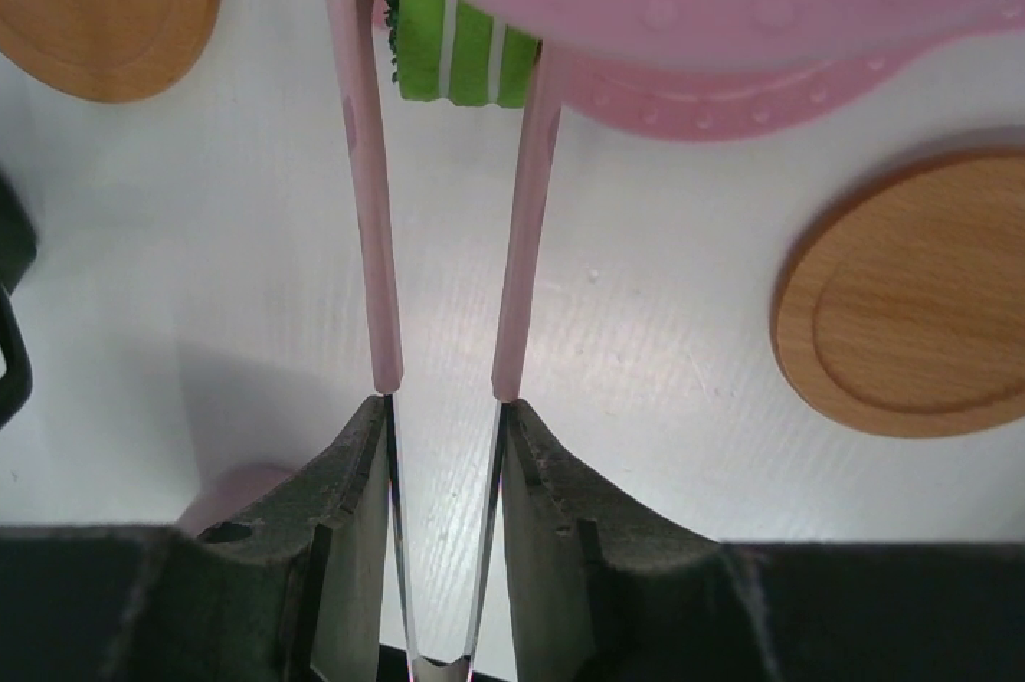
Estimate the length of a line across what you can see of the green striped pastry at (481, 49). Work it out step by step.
True size ≈ 2.5 cm
Endpoints: (391, 46), (535, 51)
Apparent size = √((535 − 391)² + (51 − 46)²) = 144 px
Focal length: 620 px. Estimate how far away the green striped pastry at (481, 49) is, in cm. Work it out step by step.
Depth = focal length × true size ÷ apparent size = 620 × 2.5 ÷ 144 = 10.8 cm
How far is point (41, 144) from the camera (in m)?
0.209
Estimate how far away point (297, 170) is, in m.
0.195
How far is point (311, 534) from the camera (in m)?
0.070
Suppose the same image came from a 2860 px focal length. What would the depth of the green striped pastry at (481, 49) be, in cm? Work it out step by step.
Depth = focal length × true size ÷ apparent size = 2860 × 2.5 ÷ 144 = 49.7 cm
